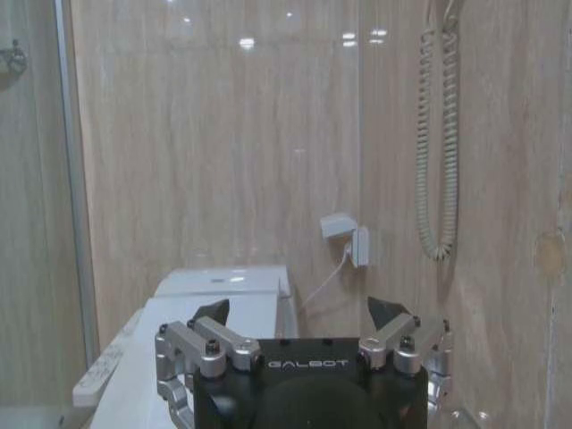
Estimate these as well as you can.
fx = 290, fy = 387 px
Tell me the distance from the viewpoint to the spot at pixel (168, 180). (Unit: inches) Leave out the unit. Answer: 43.5
Verify: the spot at pixel (478, 90) has smaller depth from the camera than the spot at pixel (60, 138). Answer yes or no. Answer: Yes.
Find the depth of the spot at pixel (142, 189). (Unit: inches) Leave out the unit. Answer: 43.9
Give me the range from the camera to the spot at pixel (153, 235). (Unit: inches) Leave out the unit. Answer: 44.5
Where along the depth axis is the spot at pixel (34, 72), counting from the camera? (Unit: inches) Leave out the unit. Answer: 41.5
Distance between the spot at pixel (142, 189) and the spot at pixel (478, 90) please
(Unit: inches) Leave out the unit. Answer: 43.1
camera to the spot at pixel (385, 364) distance pls
(Unit: inches) Leave out the unit. Answer: 5.5
